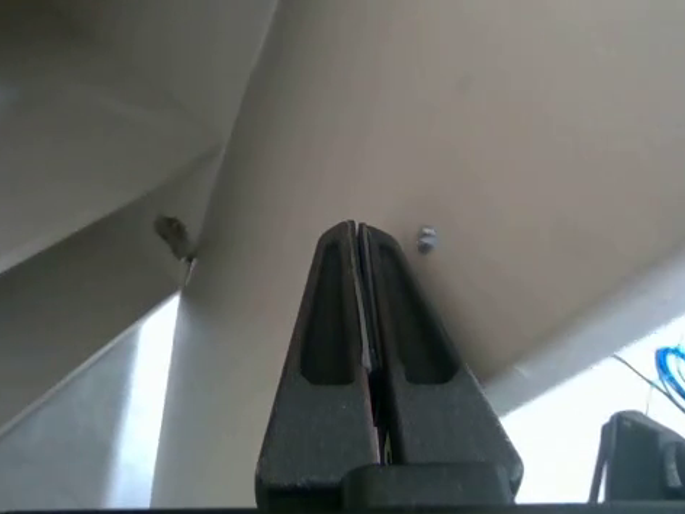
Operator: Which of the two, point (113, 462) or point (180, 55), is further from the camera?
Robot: point (113, 462)
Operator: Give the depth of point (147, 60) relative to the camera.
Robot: 48.3 centimetres
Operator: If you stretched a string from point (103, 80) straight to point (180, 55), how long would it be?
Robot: 8.0 centimetres
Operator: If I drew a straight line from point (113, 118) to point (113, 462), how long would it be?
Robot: 46.0 centimetres
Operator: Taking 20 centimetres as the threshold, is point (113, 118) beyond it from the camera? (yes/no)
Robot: yes
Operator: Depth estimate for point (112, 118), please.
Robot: 42.3 centimetres
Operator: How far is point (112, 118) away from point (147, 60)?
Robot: 9.8 centimetres
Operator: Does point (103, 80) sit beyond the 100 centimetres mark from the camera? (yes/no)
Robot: no
